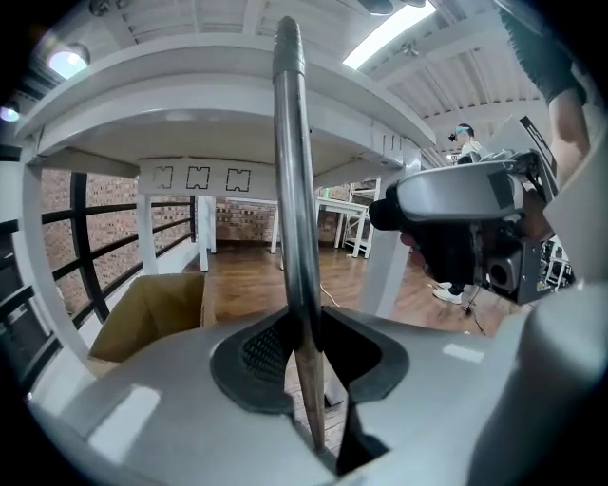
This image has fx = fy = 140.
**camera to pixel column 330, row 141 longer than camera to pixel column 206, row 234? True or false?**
false

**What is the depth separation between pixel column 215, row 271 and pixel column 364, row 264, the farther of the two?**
Pixel column 364, row 264 sits 0.64 m further back.

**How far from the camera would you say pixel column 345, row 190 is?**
About 2.28 m from the camera.

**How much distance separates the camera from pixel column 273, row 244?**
1.68 m, roughly.

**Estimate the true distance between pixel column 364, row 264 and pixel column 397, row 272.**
Best guess: 1.62 m.

